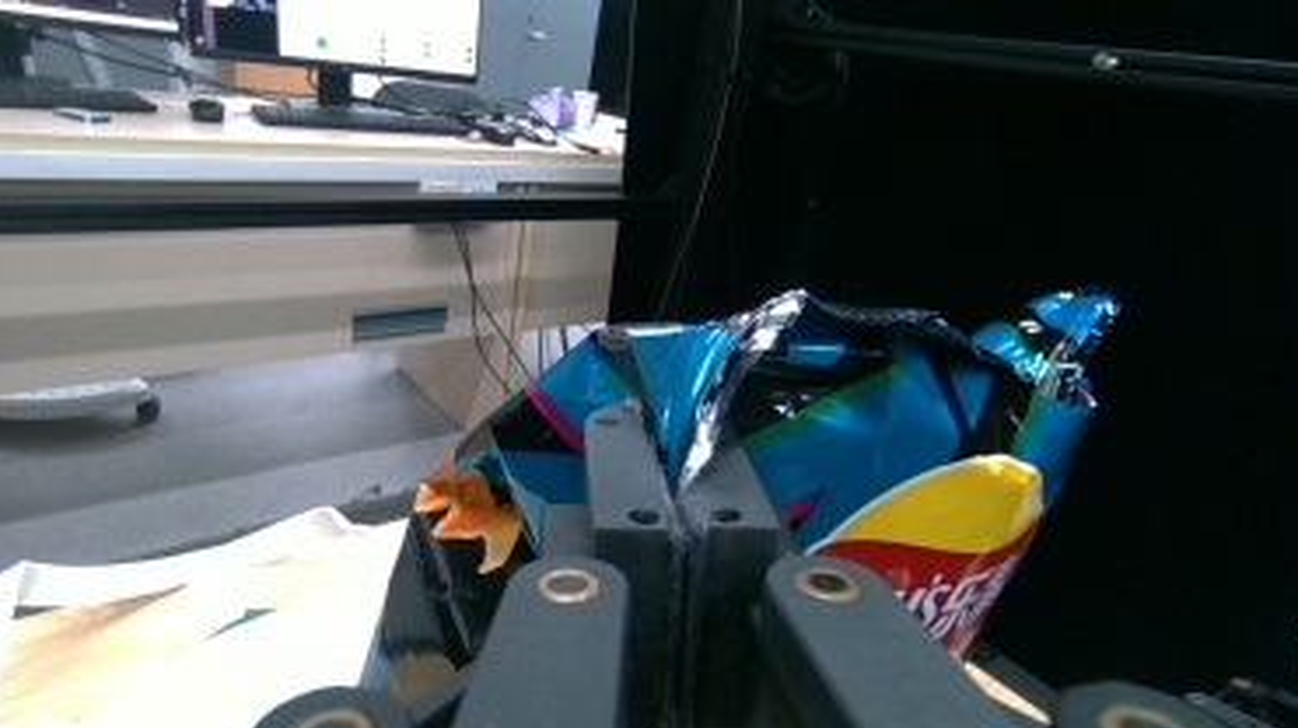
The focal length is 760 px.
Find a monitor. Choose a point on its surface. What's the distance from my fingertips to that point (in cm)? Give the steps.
Where the fingertips would meet: pixel (635, 470), depth: about 11.4 cm
Monitor: pixel (407, 40), depth: about 162.8 cm
Ahead = object depth - fingertip depth = 162.8 - 11.4 = 151.4 cm
Right of the fingertips: about -36.2 cm
Down from the fingertips: about -82.7 cm
Distance = sqrt(ahead^2 + right^2 + down^2) = sqrt(151.4^2 + (-36.2)^2 + (-82.7)^2) = 176.3 cm
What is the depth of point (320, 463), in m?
1.74
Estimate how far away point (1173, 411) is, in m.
1.08
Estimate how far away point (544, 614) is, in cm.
6.8
